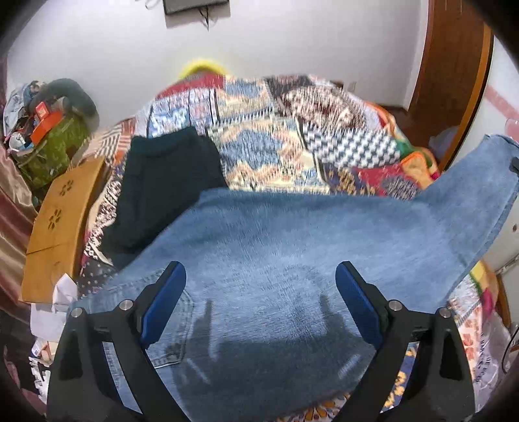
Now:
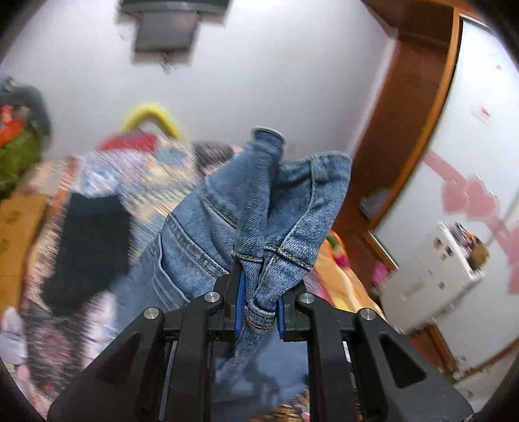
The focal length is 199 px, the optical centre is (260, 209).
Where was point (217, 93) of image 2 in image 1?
[266, 39]
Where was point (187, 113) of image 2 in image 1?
[240, 62]
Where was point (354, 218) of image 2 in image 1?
hidden
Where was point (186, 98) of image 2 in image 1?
[235, 47]
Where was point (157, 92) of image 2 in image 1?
[203, 47]
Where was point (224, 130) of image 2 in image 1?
[281, 73]
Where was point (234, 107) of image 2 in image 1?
[287, 50]
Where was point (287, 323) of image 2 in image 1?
on the gripper
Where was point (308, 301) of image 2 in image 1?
on the gripper
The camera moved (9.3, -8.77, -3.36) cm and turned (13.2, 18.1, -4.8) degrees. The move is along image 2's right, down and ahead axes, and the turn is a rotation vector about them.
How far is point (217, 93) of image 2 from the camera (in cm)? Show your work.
In image 1: (266, 39)
Lens distortion: too large to triangulate
Depth by eye: about 127.1 cm
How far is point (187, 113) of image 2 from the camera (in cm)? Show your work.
In image 1: (240, 62)
Lens distortion: too large to triangulate
Depth by eye: about 128.8 cm
